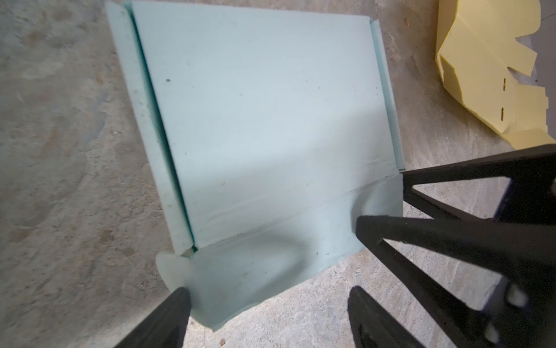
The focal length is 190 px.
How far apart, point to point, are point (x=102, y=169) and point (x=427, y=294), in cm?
18.2 cm

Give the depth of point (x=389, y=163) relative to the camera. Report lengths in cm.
13.6 cm

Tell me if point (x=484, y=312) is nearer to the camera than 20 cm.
Yes

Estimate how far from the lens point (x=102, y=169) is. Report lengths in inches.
4.3 in

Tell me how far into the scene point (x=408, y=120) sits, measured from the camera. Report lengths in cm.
20.9 cm

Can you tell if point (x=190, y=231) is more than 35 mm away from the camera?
Yes

